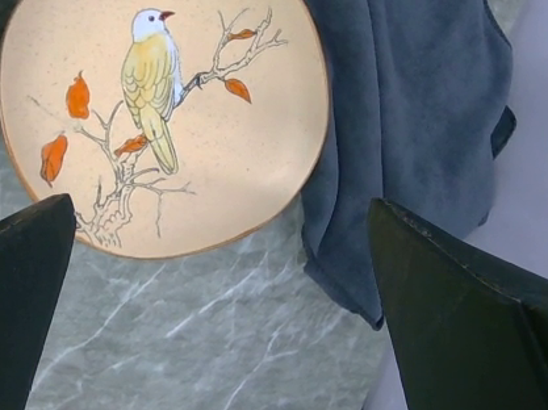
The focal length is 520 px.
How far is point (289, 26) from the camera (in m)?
0.326
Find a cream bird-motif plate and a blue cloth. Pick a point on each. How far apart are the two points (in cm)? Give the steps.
Cream bird-motif plate: at (160, 96), depth ≈ 32.8 cm
Blue cloth: at (410, 55), depth ≈ 37.5 cm
Offset in the image plane ≈ 17.8 cm
Depth offset = 37.5 - 32.8 = 4.7 cm
Total distance = √(offset in the image plane² + depth offset²) = √(17.8² + 4.7²) = 18.4 cm
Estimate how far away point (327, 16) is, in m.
0.342
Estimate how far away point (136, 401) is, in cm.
38.4
